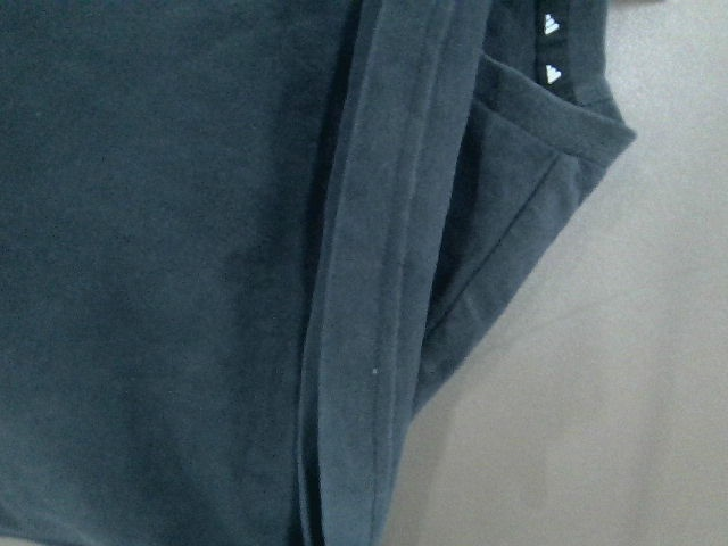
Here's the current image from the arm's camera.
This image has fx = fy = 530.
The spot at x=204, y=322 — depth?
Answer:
0.147 metres
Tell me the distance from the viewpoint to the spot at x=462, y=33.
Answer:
0.166 metres
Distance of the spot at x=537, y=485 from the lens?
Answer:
0.164 metres
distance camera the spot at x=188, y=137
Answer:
0.153 metres
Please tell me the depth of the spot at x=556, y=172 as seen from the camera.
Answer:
0.162 metres
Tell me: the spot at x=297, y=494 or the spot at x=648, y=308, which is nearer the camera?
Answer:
The spot at x=297, y=494
